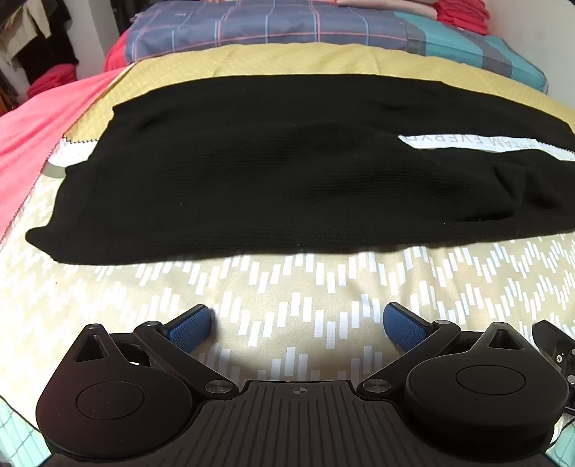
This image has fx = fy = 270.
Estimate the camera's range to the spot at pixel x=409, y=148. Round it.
18 centimetres
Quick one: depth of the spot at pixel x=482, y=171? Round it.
18 centimetres
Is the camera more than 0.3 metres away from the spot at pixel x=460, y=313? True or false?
False
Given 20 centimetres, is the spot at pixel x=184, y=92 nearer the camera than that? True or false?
False
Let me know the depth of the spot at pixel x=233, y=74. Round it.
33 centimetres
